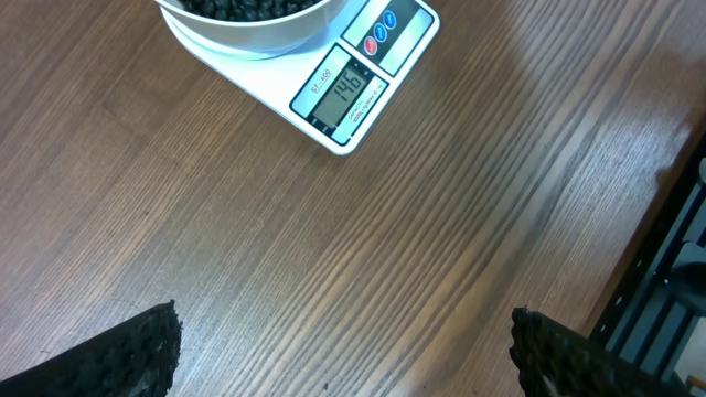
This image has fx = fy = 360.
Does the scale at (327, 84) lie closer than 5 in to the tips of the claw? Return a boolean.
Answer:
false
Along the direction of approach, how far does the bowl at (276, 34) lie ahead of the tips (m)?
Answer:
About 0.162 m, forward only.
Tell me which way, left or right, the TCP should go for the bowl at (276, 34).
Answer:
Left!
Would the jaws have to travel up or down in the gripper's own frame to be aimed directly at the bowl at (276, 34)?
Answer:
You'd move up.
